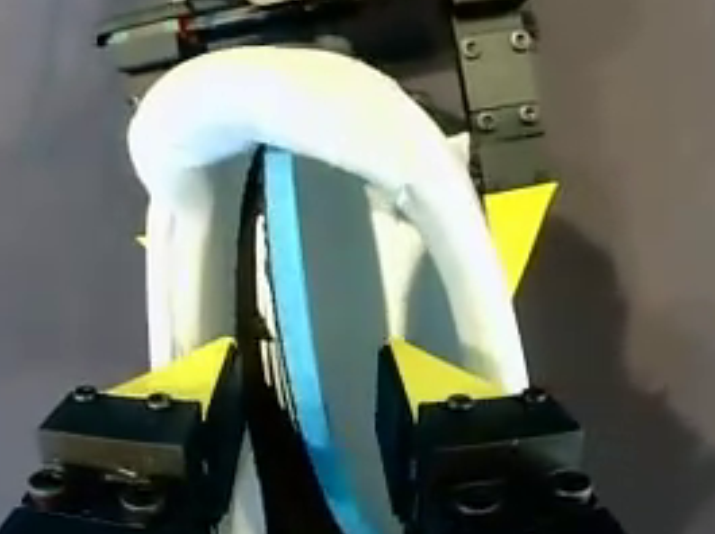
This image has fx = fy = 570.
<question>From the camera, how far is point (x=557, y=349)?</question>
<answer>188 millimetres</answer>
<question>From this vantage point, how far off is point (x=125, y=165)?</question>
<answer>225 millimetres</answer>
<question>delta depth point (x=470, y=111) vs point (x=206, y=419)?</question>
<answer>52 millimetres</answer>
<question>What is the direct line distance between point (x=217, y=179) and point (x=470, y=111)?</question>
<answer>71 millimetres</answer>
<question>Let me know the depth of point (x=395, y=262).</question>
<answer>135 millimetres</answer>
<question>Tell me the distance from the camera to point (x=233, y=284).</question>
<answer>130 millimetres</answer>
